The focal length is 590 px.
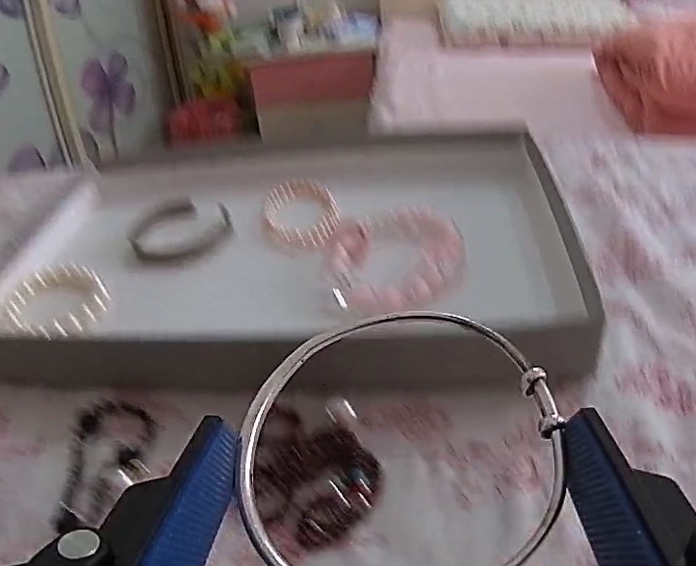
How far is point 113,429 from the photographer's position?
0.242 metres

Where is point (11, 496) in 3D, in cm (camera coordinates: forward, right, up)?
(21.4, -14.6, -9.1)

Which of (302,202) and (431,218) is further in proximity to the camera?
(302,202)

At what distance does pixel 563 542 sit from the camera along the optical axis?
6.90 inches

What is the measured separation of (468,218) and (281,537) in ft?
0.726

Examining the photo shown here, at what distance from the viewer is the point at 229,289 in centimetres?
31.6

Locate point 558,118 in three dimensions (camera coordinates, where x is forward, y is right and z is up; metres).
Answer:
(1.233, 0.466, 0.367)

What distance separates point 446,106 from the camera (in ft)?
4.412

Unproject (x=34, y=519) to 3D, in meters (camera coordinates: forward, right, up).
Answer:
(0.204, -0.129, -0.095)

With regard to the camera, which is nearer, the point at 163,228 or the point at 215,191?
the point at 163,228

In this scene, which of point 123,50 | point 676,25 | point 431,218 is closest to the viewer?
point 431,218

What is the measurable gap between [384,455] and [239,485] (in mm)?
107

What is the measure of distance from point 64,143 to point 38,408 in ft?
5.199

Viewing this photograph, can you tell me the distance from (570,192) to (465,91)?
1.149m

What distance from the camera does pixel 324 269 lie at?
1.052 feet

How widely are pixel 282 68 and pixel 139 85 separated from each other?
558 millimetres

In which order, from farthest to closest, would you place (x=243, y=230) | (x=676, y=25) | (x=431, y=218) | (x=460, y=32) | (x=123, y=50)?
(x=123, y=50) > (x=460, y=32) > (x=676, y=25) > (x=243, y=230) > (x=431, y=218)

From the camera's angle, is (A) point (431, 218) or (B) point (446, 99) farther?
(B) point (446, 99)

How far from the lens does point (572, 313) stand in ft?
0.840

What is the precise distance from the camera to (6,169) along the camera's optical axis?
1.351 meters

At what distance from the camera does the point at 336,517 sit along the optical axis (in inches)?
7.77

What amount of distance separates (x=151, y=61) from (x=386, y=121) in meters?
1.266

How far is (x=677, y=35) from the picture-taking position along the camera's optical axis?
1035mm
